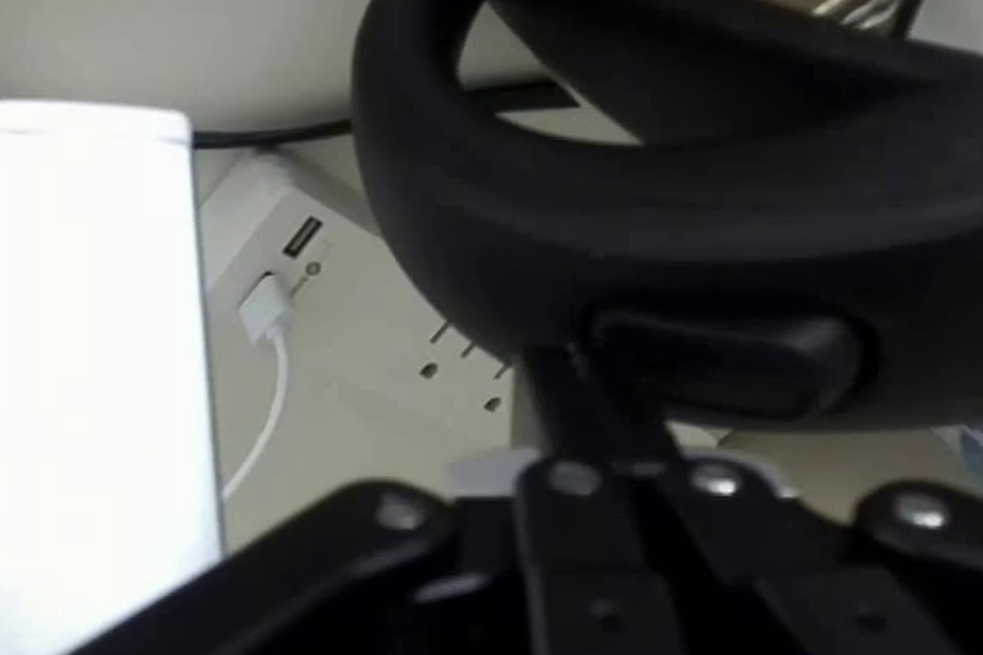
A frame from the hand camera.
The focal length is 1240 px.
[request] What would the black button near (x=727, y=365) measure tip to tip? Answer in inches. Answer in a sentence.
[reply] That's around 1.3 inches.
